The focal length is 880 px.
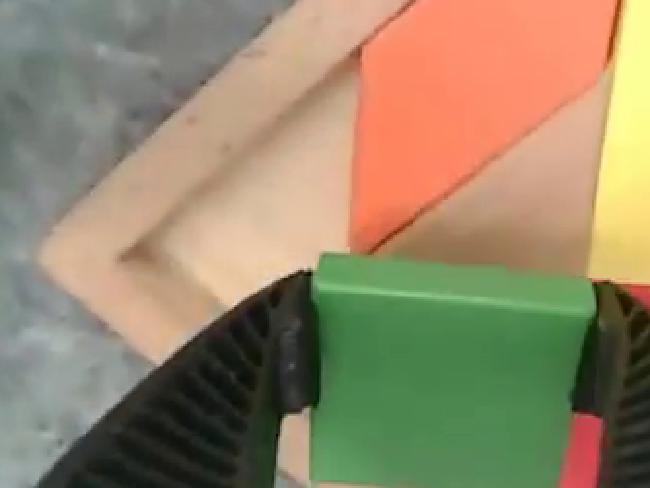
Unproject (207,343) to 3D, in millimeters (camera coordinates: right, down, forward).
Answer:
(-14, 11, 107)

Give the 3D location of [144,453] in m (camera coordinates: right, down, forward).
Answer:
(-0.018, 0.021, 0.092)

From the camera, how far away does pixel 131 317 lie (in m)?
0.153

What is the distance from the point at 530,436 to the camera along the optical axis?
12.8cm

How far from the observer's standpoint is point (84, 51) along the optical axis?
137 mm

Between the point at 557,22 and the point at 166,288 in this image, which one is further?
the point at 166,288

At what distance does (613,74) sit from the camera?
0.422 feet

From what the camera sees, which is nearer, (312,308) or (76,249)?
(312,308)

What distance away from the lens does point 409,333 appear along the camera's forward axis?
0.119m

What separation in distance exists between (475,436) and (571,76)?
2.17 inches

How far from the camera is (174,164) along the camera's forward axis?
0.462 feet

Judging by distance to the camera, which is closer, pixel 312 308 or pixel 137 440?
pixel 137 440

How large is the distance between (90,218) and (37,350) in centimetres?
3.0

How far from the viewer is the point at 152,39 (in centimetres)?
13.7

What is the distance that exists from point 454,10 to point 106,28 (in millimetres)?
53

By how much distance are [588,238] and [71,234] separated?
3.26 inches

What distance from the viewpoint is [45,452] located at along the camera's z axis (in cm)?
17.0

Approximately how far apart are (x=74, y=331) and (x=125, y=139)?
37 mm

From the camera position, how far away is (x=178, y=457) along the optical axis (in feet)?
0.304

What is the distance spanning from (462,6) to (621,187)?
0.038m

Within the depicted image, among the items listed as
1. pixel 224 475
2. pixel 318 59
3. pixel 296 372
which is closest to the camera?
pixel 224 475

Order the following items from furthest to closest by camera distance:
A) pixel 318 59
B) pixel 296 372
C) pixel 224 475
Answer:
pixel 318 59, pixel 296 372, pixel 224 475

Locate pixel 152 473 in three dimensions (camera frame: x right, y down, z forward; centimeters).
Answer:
(-1.7, 2.2, 9.1)
